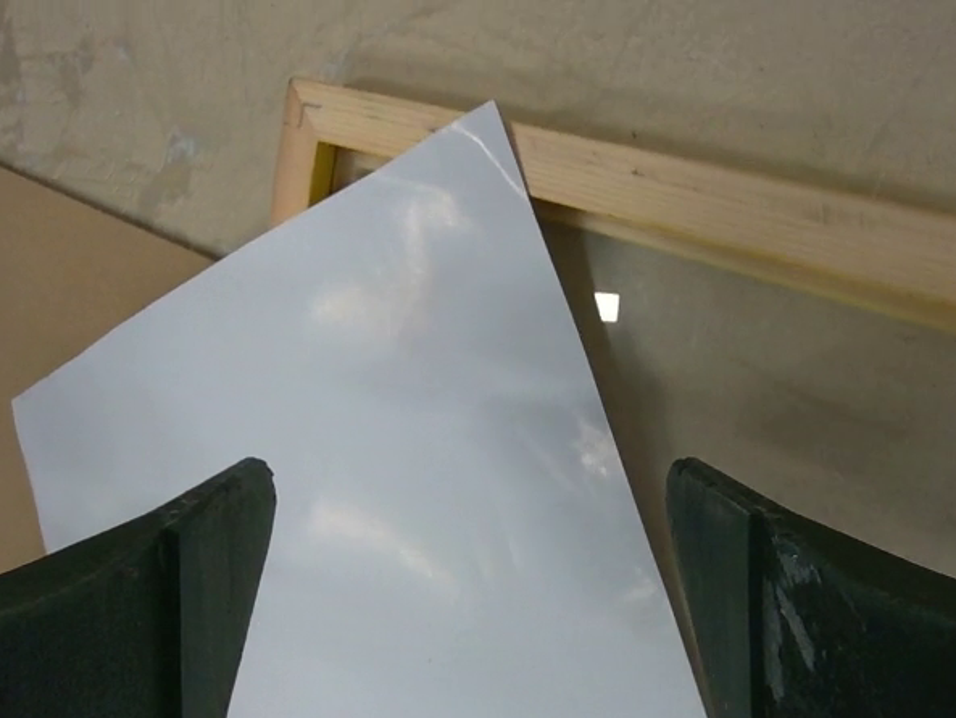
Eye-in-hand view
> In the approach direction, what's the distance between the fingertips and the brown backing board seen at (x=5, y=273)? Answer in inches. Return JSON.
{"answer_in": 6.5}
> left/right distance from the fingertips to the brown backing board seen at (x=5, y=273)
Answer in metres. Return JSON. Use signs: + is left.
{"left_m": 0.218}
